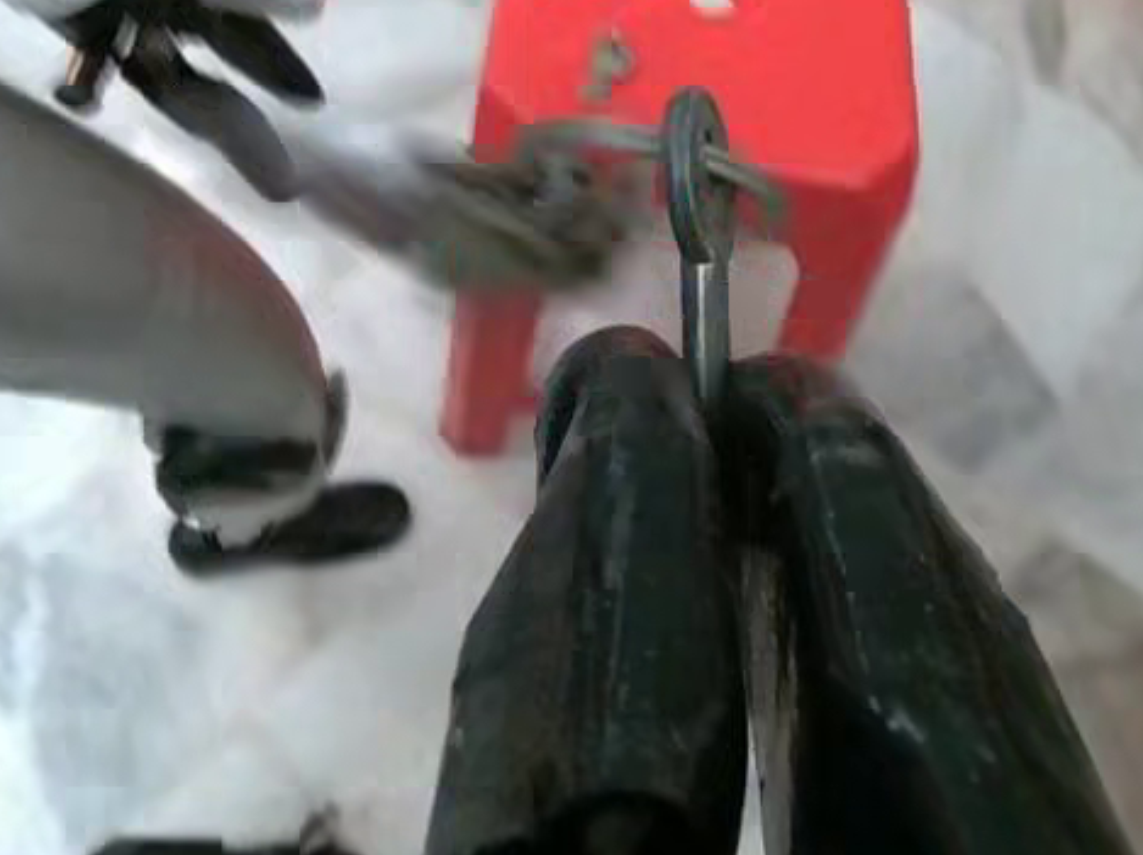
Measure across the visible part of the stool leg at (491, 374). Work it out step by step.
Real span ≈ 6.4 cm
Edges: (448, 370), (528, 378)
Span in pixels = sqrt((528 - 448)^2 + (378 - 370)^2) = 80 px
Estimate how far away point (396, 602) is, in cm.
81.9
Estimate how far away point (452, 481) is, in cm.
86.9
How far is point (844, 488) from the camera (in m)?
0.07
